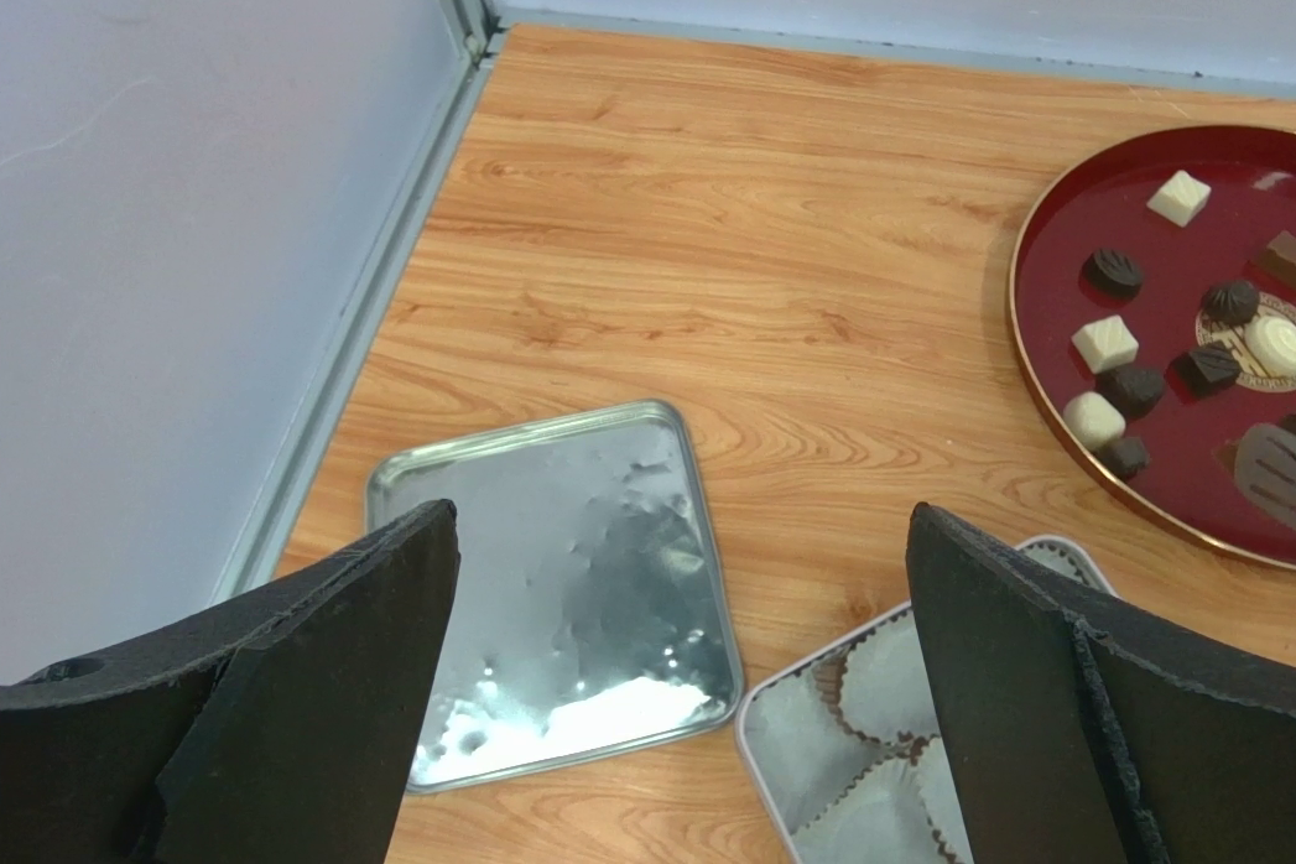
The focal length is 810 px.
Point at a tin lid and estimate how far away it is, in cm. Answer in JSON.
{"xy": [589, 661], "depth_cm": 41.6}
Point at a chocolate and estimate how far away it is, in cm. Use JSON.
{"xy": [1112, 271], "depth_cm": 48.4}
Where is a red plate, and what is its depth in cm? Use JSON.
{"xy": [1287, 178], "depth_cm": 52.3}
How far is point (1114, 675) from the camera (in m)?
0.077
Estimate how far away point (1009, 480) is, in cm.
44.8
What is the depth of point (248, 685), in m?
0.077
